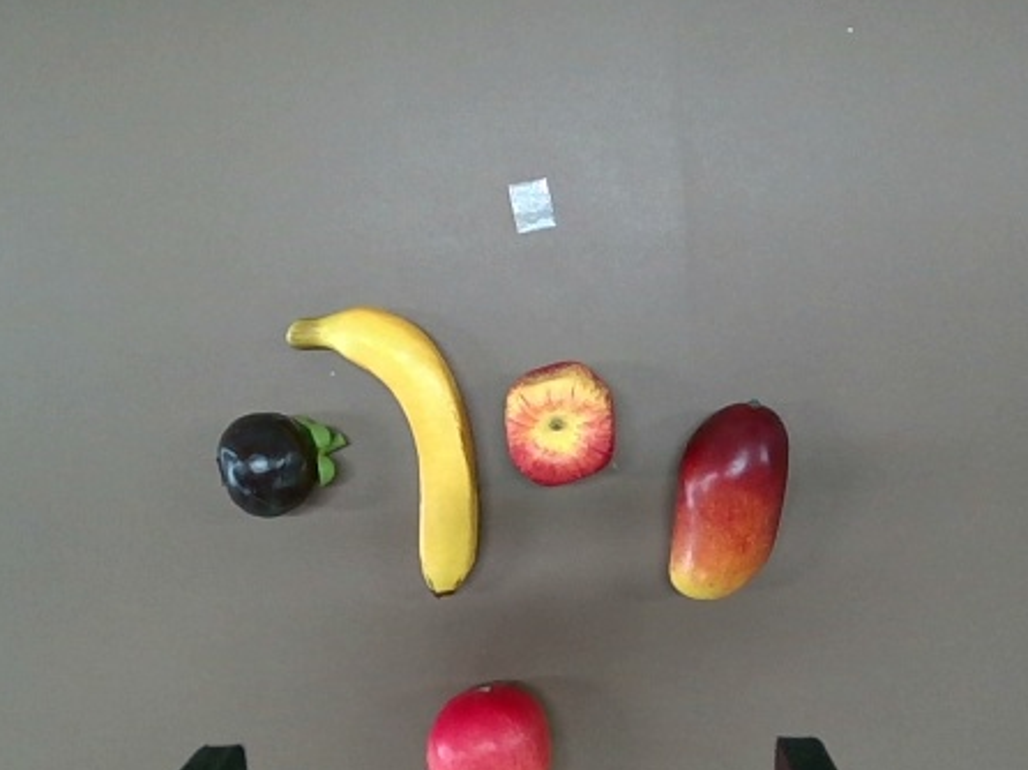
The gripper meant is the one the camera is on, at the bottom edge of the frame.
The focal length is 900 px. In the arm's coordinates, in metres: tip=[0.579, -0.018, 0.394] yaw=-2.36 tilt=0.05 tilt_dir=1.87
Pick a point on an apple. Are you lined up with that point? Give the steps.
Apple: at (558, 404)
Spot straight below the gripper: (571, 453)
Error right in the image ~ -0.006 m
Error up in the image ~ 0.028 m
Image right, in the arm's axes = (cos(yaw), sin(yaw)) = (cos(-2.36), sin(-2.36)) = (-0.710, -0.704)
Image up, in the arm's axes = (-sin(yaw), cos(yaw)) = (0.704, -0.710)
Move = error right * image right + error up * image up = -0.006 * (-0.710, -0.704) + 0.028 * (0.704, -0.710) = (0.024, -0.016) m
Goal = tip + move = (0.579, -0.018) + (0.024, -0.016) = (0.603, -0.034) m
Distance to move = sqrt(0.024**2 + (-0.016)**2) = 0.029 m
Lined up (within 0.02 m)? 0.029 >= 0.02, so no
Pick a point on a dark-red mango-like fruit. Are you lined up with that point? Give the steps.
Dark-red mango-like fruit: at (734, 466)
Spot straight below the gripper: (571, 453)
Error right in the image ~ 0.092 m
Error up in the image ~ -0.011 m
Image right, in the arm's axes = (cos(yaw), sin(yaw)) = (cos(-2.36), sin(-2.36)) = (-0.710, -0.704)
Image up, in the arm's axes = (-sin(yaw), cos(yaw)) = (0.704, -0.710)
Move = error right * image right + error up * image up = 0.092 * (-0.710, -0.704) + (-0.011) * (0.704, -0.710) = (-0.073, -0.057) m
Goal = tip + move = (0.579, -0.018) + (-0.073, -0.057) = (0.506, -0.075) m
Distance to move = sqrt((-0.073)**2 + (-0.057)**2) = 0.093 m
Lined up (within 0.02 m)? 0.093 >= 0.02, so no
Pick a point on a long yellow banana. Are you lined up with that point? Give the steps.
Long yellow banana: at (374, 340)
Spot straight below the gripper: (571, 453)
Error right in the image ~ -0.115 m
Error up in the image ~ 0.065 m
Image right, in the arm's axes = (cos(yaw), sin(yaw)) = (cos(-2.36), sin(-2.36)) = (-0.710, -0.704)
Image up, in the arm's axes = (-sin(yaw), cos(yaw)) = (0.704, -0.710)
Move = error right * image right + error up * image up = -0.115 * (-0.710, -0.704) + 0.065 * (0.704, -0.710) = (0.127, 0.035) m
Goal = tip + move = (0.579, -0.018) + (0.127, 0.035) = (0.706, 0.017) m
Distance to move = sqrt(0.127**2 + 0.035**2) = 0.132 m
Lined up (within 0.02 m)? 0.132 >= 0.02, so no
